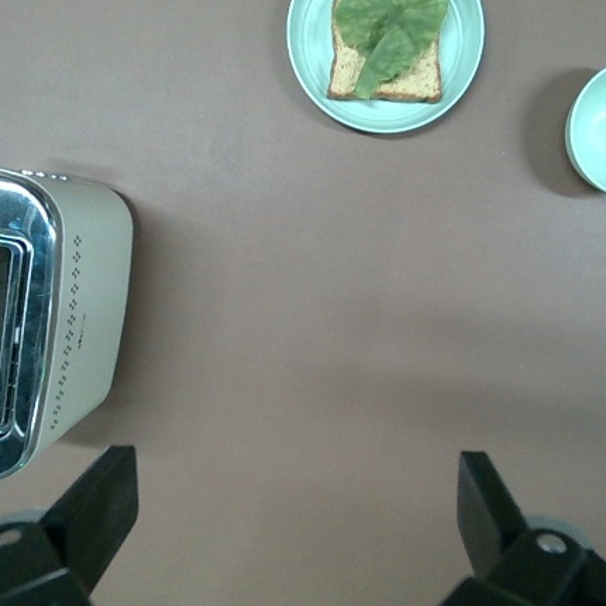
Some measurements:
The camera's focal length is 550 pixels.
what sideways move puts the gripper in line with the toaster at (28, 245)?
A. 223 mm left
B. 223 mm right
A.
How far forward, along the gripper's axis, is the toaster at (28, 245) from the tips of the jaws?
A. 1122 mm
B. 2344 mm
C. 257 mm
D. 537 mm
C.
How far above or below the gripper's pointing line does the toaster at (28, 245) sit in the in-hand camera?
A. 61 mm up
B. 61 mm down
A.
